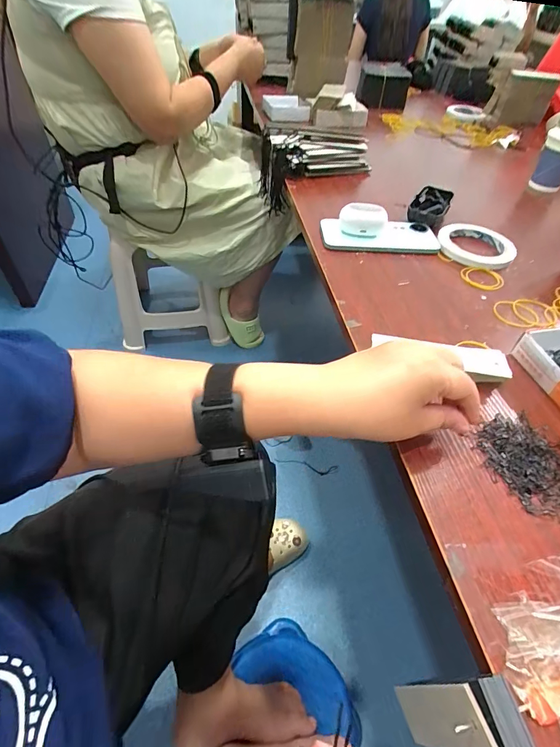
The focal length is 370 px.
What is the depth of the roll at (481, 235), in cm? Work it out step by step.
Edge pixels: (437, 238), (516, 253)
Physical size ~ 11.4 cm
Size in the image = sqrt((516 - 437)**2 + (253 - 238)**2) = 80 px
Distance = focal length * physical size / size in the image = 370 * 11.4 / 80 = 52.7 cm
